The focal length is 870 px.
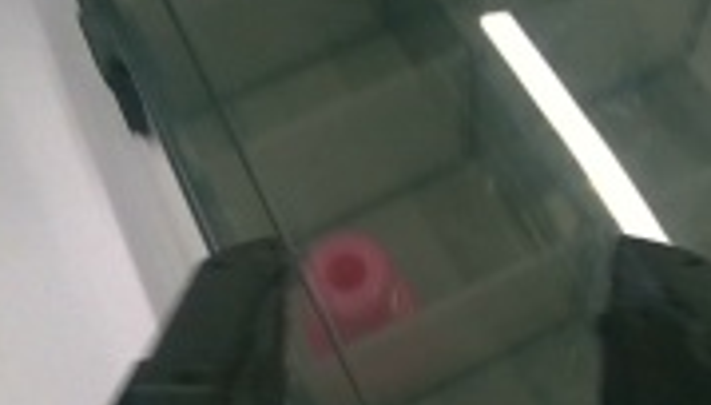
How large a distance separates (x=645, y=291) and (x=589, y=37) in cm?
11.9

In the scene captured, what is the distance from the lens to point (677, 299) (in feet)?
0.278

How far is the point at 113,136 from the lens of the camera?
0.234 metres

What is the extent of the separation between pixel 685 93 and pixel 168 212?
13.4cm

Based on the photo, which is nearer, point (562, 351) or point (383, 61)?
point (562, 351)

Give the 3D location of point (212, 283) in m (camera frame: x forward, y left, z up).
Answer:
(0.094, 0.016, -0.009)

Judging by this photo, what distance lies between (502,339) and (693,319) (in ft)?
0.352

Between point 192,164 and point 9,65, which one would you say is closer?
point 192,164

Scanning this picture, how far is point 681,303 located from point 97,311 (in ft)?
0.516

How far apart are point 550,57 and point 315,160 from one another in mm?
58

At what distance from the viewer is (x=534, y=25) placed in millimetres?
236

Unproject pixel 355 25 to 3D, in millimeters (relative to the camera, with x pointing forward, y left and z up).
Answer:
(233, 0, 47)

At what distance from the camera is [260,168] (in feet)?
0.590

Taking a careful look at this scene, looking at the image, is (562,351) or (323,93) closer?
(562,351)

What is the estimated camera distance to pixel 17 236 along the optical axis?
222mm

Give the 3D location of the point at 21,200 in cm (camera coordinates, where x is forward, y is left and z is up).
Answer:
(22.7, 8.7, 0.0)

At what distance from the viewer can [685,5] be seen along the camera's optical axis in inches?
7.97

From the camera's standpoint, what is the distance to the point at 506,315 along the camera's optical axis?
156 mm

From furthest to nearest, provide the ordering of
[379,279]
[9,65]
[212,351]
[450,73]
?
[9,65] > [450,73] > [379,279] > [212,351]

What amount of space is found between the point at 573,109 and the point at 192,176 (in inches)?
3.99

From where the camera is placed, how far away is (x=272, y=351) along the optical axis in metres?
0.092

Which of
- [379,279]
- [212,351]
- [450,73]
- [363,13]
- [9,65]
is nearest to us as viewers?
[212,351]

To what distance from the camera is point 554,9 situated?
237 millimetres
